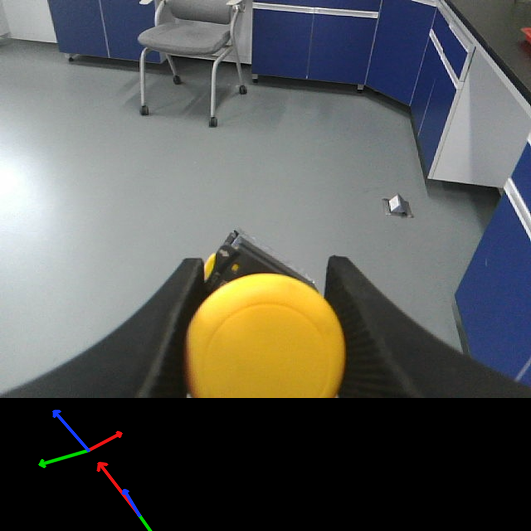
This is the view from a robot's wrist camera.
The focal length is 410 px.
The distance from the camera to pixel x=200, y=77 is 301cm.
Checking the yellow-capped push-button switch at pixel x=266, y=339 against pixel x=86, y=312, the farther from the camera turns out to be pixel x=86, y=312.
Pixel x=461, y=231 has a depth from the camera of 174cm.
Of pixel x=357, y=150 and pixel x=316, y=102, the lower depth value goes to pixel x=357, y=150.
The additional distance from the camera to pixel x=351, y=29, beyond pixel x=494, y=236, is 150cm.
